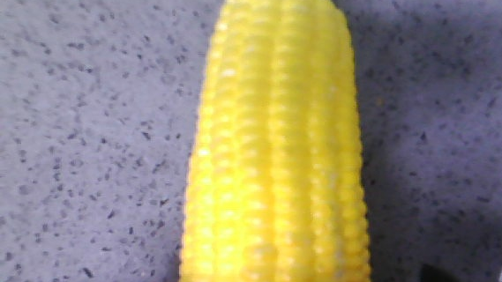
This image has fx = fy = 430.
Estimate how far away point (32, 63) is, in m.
0.145
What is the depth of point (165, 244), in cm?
13.9
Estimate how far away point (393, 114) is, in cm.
14.0
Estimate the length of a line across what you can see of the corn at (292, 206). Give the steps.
Real size: about 4.3 cm
Endpoints: (186, 206), (364, 206)
Size in pixels = 364 - 186 = 178 px
